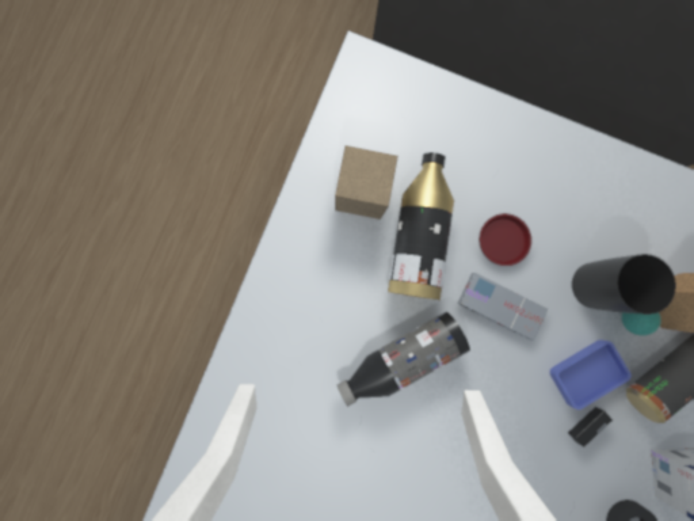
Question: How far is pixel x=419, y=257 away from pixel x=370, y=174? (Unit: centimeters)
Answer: 11.3

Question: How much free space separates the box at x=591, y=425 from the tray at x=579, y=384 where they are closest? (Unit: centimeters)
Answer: 1.4

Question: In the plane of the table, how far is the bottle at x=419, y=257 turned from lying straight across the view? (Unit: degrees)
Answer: 81

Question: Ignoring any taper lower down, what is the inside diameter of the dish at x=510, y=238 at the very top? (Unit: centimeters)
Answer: 6.4

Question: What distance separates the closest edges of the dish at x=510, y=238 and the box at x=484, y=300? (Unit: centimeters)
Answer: 2.3

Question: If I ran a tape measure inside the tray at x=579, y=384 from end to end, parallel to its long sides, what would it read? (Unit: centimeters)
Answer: 8.0

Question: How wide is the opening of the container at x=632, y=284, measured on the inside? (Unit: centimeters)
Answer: 6.6

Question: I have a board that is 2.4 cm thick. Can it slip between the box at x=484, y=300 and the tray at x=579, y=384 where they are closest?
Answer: yep

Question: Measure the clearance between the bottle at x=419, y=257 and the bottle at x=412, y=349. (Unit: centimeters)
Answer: 1.8

